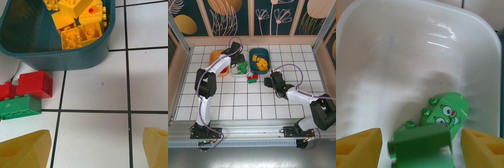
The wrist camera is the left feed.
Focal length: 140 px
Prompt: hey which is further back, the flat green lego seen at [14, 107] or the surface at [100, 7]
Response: I think the surface at [100, 7].

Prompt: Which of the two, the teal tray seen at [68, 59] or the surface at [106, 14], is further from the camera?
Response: The surface at [106, 14] is deeper.

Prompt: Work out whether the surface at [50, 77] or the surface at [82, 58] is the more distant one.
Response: I'd go with the surface at [50, 77].

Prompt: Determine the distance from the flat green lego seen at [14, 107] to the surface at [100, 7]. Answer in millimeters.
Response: Around 197 mm, point to point.

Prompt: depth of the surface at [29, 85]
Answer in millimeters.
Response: Around 198 mm.

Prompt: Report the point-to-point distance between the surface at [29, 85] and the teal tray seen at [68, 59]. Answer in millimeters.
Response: My estimate is 68 mm.

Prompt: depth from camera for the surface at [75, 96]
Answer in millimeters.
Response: About 208 mm.

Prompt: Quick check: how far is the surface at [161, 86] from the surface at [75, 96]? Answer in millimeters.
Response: I get 122 mm.

